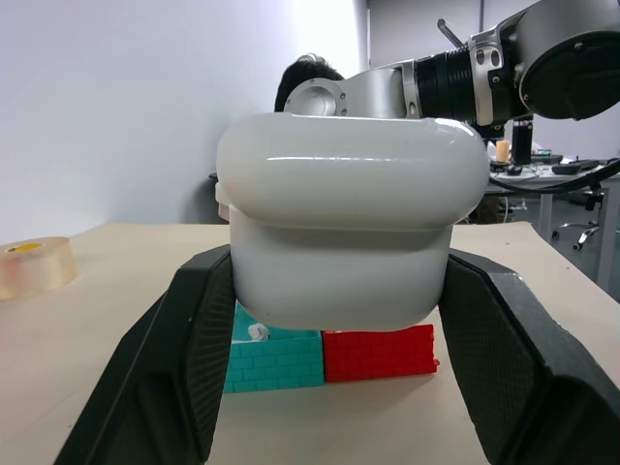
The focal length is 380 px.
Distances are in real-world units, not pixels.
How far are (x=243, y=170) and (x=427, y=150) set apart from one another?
0.116 ft

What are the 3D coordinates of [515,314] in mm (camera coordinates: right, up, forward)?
(36, -14, 64)

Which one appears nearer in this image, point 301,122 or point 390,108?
point 301,122

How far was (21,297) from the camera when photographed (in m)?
0.510

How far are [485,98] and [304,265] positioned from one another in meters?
0.239

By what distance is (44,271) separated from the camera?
0.520 meters

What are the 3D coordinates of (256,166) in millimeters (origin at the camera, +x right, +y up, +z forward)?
(-10, 13, 72)

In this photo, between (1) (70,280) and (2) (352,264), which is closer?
(2) (352,264)

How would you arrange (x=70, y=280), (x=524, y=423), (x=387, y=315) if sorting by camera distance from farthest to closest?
(x=70, y=280) → (x=387, y=315) → (x=524, y=423)

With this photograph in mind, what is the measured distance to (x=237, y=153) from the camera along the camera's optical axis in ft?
0.243

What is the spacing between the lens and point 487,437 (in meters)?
0.069

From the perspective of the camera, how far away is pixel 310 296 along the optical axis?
0.279 feet

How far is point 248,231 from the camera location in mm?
84

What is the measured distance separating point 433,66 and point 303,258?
239mm

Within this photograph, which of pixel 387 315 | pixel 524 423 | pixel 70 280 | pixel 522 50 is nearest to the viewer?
pixel 524 423

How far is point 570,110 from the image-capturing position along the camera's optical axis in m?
0.245

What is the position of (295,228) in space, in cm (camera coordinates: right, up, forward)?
(-0.2, 0.1, 8.0)

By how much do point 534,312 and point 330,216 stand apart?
0.132 ft

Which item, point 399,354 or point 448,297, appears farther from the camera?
point 399,354

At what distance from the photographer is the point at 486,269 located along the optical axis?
0.255 feet

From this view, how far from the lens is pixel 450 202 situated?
73 millimetres

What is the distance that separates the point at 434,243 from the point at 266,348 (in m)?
0.202
